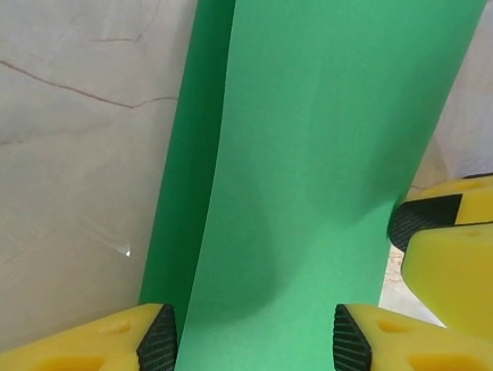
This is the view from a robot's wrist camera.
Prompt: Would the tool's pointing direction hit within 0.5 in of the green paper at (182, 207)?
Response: no

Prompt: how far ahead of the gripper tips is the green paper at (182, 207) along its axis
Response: About 0.6 in, forward only.

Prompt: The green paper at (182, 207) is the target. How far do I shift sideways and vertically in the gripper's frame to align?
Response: Move 0.6 in to the left and 0.8 in up.

